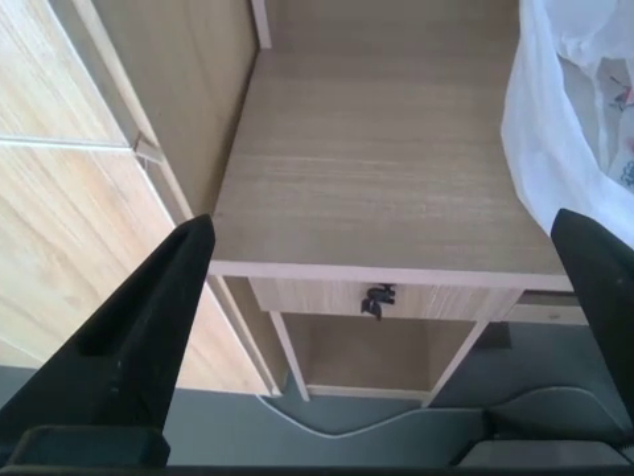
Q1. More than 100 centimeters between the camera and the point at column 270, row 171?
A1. No

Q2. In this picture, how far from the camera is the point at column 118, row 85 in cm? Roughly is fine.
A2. 31 centimeters

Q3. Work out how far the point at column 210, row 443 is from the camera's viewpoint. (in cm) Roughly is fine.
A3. 99 centimeters

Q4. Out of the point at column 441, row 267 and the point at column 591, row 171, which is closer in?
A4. The point at column 591, row 171

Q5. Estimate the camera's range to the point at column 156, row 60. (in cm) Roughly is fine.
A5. 35 centimeters

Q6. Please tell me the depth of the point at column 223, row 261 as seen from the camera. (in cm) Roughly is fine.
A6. 41 centimeters

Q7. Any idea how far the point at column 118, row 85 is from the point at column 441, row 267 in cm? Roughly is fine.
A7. 30 centimeters

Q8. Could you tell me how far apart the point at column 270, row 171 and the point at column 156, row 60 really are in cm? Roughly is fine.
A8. 16 centimeters

